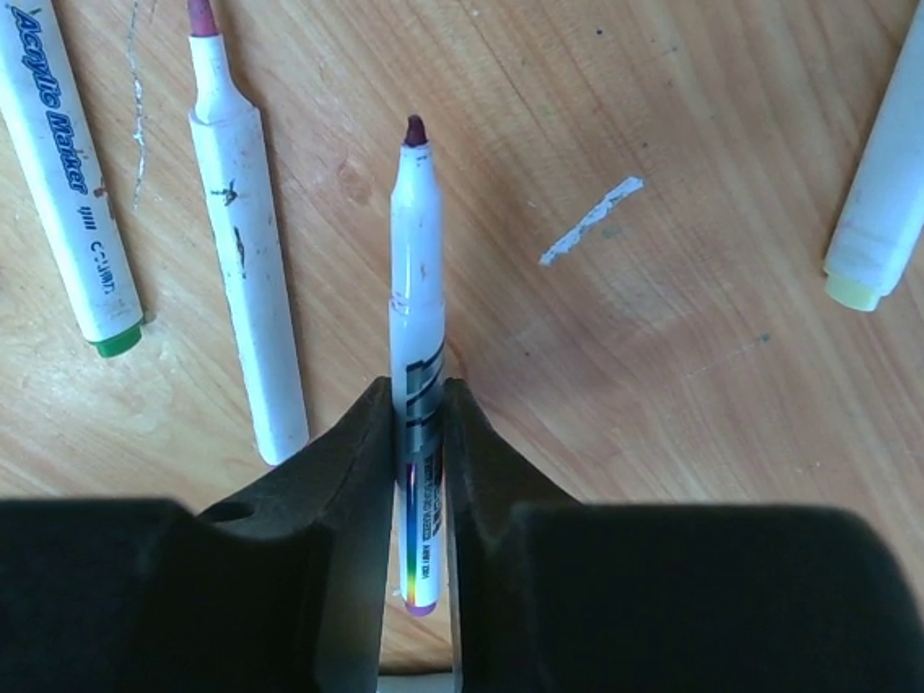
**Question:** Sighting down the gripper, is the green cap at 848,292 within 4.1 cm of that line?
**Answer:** No

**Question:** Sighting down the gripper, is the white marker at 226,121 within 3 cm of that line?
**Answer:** No

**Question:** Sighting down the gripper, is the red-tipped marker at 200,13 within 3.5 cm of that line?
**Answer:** No

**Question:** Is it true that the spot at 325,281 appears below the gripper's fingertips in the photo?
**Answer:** No

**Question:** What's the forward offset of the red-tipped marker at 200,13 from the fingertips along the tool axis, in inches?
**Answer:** 0.9 in

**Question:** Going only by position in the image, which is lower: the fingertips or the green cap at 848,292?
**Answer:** The fingertips

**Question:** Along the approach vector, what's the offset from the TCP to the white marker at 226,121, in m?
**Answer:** 0.016 m

